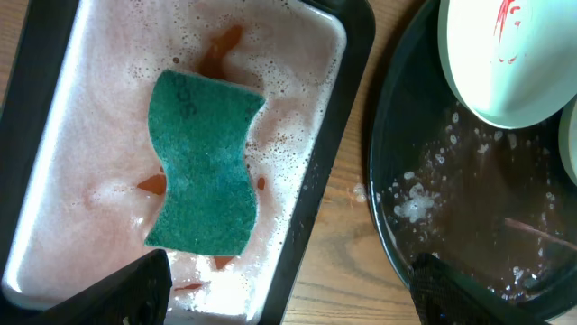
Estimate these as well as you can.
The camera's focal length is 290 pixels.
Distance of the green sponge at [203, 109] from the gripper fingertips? approx 12.5 centimeters
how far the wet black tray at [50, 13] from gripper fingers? Something like 19.9 centimeters.
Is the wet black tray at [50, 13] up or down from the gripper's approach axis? Move the gripper up.
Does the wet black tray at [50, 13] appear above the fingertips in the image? Yes.
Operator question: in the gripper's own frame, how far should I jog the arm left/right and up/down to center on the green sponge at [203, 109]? It's 5.5 centimeters to the left and 2.1 centimeters up.
